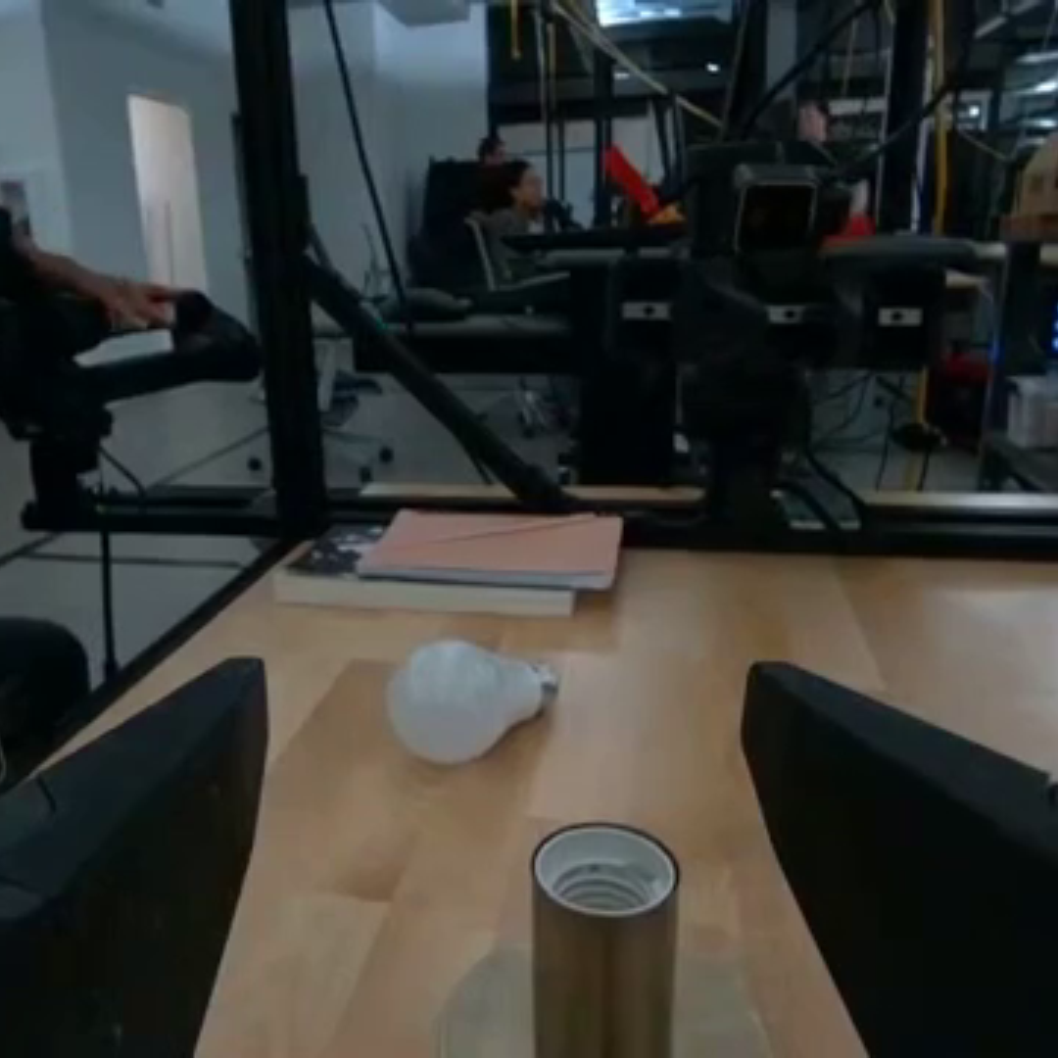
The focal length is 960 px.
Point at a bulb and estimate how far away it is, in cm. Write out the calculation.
Position in the image: (468, 692)
Opposite edges: (400, 740), (507, 658)
Size in the image = √((507 − 400)² + (740 − 658)²) = 135 px
Real size ≈ 6.5 cm
Distance = focal length × real size / size in the image = 960 × 6.5 / 135 = 46.2 cm
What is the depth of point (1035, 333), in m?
2.72
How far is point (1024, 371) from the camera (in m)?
2.72
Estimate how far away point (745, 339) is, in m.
0.56
